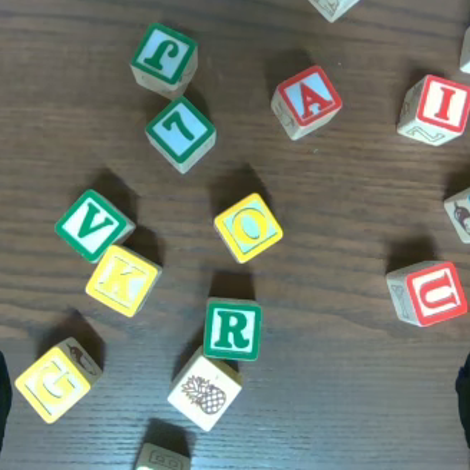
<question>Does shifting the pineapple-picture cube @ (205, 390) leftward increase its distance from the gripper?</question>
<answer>Yes</answer>
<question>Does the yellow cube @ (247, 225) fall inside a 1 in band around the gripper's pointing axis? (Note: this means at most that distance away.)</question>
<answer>No</answer>
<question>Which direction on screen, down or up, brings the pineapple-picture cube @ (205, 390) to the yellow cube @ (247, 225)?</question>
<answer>Up</answer>
